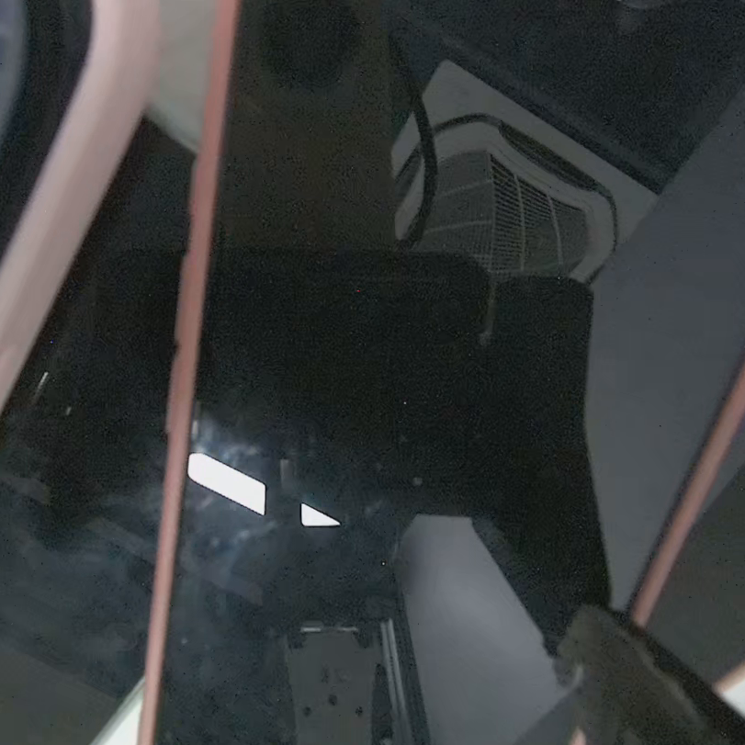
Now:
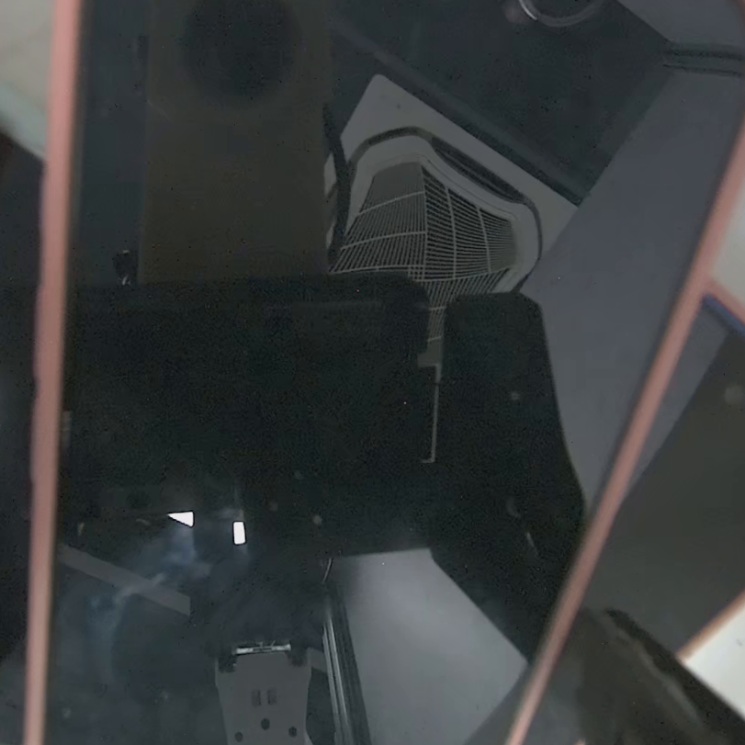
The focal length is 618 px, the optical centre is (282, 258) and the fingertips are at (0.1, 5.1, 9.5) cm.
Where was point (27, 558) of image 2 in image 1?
[156, 494]
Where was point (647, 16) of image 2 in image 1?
out of view
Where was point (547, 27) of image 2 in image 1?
[632, 9]
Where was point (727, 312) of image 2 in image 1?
out of view
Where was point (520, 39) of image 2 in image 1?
[603, 24]
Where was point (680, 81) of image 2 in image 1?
out of view
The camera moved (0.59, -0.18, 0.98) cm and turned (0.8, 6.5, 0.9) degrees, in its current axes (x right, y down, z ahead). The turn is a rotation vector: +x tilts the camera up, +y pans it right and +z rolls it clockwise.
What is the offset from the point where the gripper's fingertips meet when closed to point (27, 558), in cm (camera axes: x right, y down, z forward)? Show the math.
Match in image 1: (156, 494)
Lens distortion: small
Without the rotation = (156, 494) rotated by (-0.8, -6.5, -0.9) degrees = (84, 514)
Disparity in x = 84 - 27 = 57 px
Pixels from centre = 84 - 282 = -198 px
Depth = (focal length * move right - pixels from centre * move ahead) / disparity = (618 * 0.59 - (-198) * 0.98) / 57 = (364.62 - (-194.04)) / 57 = 558.66 / 57 = 9.8 cm
Right of the camera ≈ -4.0 cm
Down from the camera ≈ 4.4 cm
Offset = (right, down, depth) - fingertips = (-4.0, 4.4, 9.8) - (0.1, 5.1, 9.5) = (-4.1, -0.7, 0.3) cm
Between the fingers? maybe
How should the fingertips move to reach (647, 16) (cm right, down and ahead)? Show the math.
Match in image 1: out of view, so can't triangulate
Estimated depth ≈ 7.7 cm
Right of the camera ≈ 4.6 cm
Down from the camera ≈ -2.8 cm
Offset = (right, down, depth) - fingertips = (4.6, -2.8, 7.7) - (0.1, 5.1, 9.5) = (4.5, -7.9, -1.8) cm
Between the fingers? no
